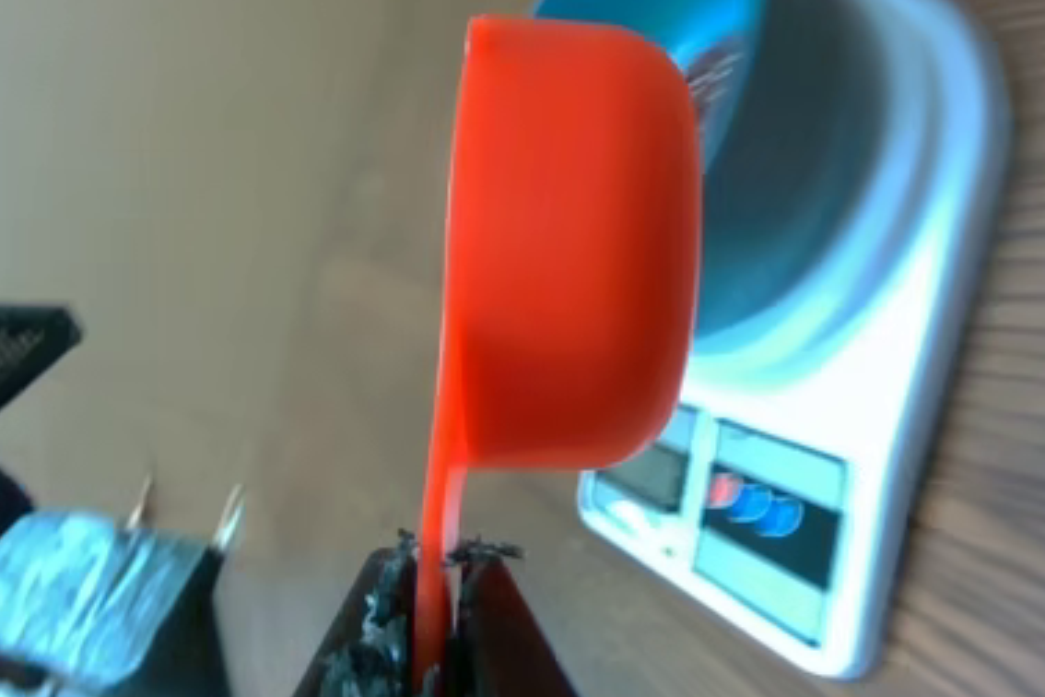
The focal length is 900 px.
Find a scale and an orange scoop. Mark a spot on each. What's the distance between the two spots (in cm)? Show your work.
Scale: pixel (758, 504), depth ≈ 28.8 cm
Orange scoop: pixel (573, 172), depth ≈ 9.8 cm
Gap in the image plane ≈ 12.0 cm
Depth gap = 28.8 - 9.8 = 19.0 cm
Straight-line distance = √(gap in the image plane² + depth gap²) = √(12.0² + 19.0²) = 22.5 cm
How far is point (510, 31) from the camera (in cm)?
10.7
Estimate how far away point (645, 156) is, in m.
0.099
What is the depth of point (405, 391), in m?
0.674
